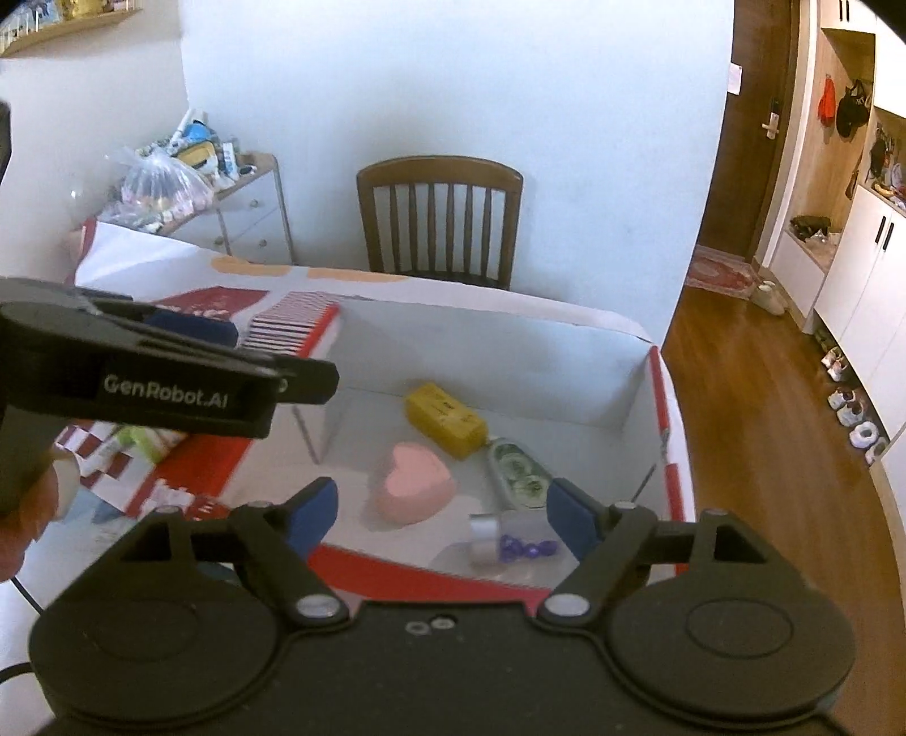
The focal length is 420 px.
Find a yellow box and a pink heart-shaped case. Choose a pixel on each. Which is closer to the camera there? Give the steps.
Yellow box: at (446, 419), depth ≈ 36.4 cm
Pink heart-shaped case: at (417, 490), depth ≈ 32.3 cm
Comparison: 32.3 < 36.4
Answer: pink heart-shaped case
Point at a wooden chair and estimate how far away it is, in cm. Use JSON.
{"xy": [442, 215], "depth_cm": 117.3}
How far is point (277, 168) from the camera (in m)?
1.161
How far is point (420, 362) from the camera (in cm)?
39.1
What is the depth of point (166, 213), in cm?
81.5
